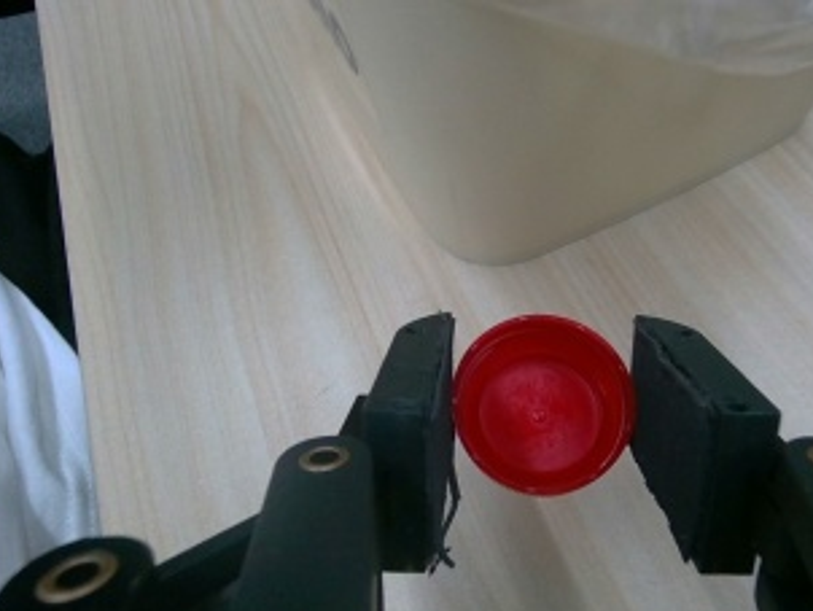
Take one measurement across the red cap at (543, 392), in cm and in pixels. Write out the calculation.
Actual span ≈ 2.8 cm
Edge pixels: (543, 316), (543, 493)
Span in the image = 493 − 316 = 177 px
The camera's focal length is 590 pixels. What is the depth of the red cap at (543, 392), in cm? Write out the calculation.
Depth = focal length × actual span ÷ span in the image = 590 × 2.8 ÷ 177 = 9.3 cm
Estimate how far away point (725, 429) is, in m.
0.071
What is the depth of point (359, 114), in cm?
20.5
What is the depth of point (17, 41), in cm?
123.9
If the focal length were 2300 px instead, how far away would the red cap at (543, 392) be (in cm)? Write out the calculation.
Depth = focal length × actual span ÷ span in the image = 2300 × 2.8 ÷ 177 = 36.4 cm
